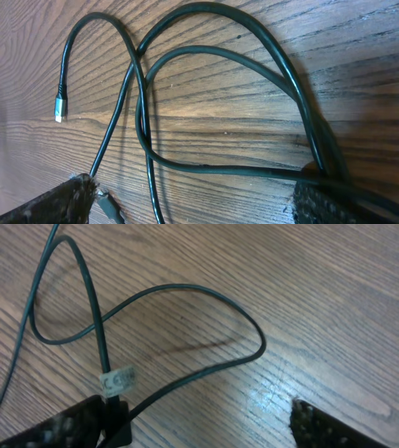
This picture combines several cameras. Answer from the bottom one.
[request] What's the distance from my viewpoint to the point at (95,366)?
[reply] About 17.4 centimetres.
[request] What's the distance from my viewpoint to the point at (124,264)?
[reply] About 18.9 centimetres.
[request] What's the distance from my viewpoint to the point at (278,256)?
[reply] About 18.9 centimetres.
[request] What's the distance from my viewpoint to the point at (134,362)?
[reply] About 17.5 centimetres.
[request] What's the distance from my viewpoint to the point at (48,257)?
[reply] About 18.9 centimetres.
